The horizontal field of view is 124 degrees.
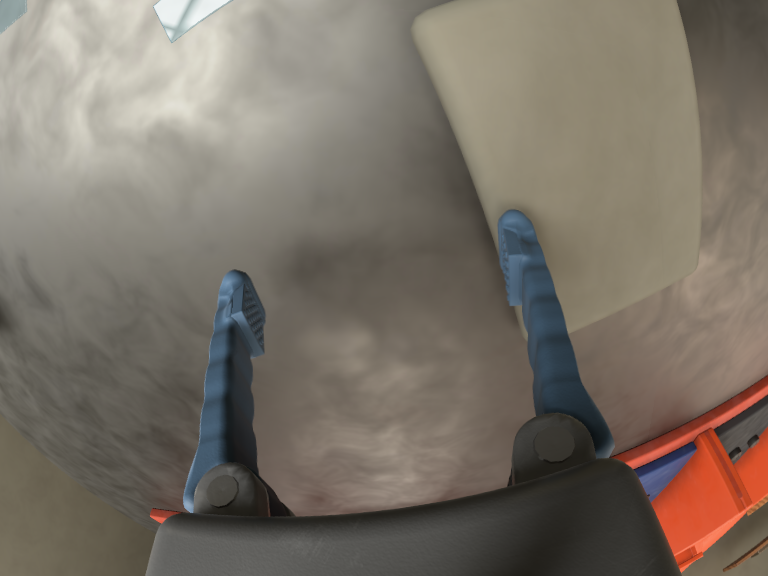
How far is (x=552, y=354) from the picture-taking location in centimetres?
8.8

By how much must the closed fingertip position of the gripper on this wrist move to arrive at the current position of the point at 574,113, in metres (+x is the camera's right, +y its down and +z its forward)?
(0.097, -0.073, -0.036)

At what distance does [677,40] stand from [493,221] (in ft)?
0.51

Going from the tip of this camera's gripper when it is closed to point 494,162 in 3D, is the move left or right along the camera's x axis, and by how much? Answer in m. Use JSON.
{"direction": "right", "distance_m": 0.057}

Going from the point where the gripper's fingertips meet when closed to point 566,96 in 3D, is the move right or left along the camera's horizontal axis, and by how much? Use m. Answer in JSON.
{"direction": "right", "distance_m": 0.091}

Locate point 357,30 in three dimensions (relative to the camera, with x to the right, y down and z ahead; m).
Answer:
(-0.013, -0.124, 0.140)

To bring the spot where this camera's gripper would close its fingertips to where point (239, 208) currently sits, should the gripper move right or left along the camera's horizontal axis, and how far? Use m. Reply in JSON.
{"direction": "left", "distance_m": 0.079}

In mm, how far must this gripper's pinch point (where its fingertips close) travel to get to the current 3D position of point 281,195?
67

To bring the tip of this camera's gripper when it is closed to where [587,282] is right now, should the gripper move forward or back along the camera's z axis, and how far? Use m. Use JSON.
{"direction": "forward", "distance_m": 0.021}

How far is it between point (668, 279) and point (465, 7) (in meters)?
0.22

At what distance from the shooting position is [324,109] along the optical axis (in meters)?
0.16

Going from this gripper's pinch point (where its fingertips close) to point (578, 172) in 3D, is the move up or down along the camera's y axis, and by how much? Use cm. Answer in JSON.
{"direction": "up", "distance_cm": 4.8}

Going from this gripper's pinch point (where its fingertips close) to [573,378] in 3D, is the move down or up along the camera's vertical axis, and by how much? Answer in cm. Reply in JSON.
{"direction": "down", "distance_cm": 3.5}

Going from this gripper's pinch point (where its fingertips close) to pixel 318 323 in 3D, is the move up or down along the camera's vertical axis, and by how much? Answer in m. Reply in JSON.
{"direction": "down", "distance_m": 0.036}

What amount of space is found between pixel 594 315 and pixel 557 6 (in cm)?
18.9

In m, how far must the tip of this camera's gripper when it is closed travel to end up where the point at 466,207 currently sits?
0.07

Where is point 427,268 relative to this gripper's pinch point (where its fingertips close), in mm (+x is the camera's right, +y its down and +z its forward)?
(31, -1, 41)

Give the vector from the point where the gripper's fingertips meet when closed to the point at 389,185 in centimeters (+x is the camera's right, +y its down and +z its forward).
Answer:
(0.8, -4.4, 1.1)

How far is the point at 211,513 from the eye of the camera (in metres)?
0.06

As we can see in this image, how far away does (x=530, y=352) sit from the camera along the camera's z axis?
0.358 feet
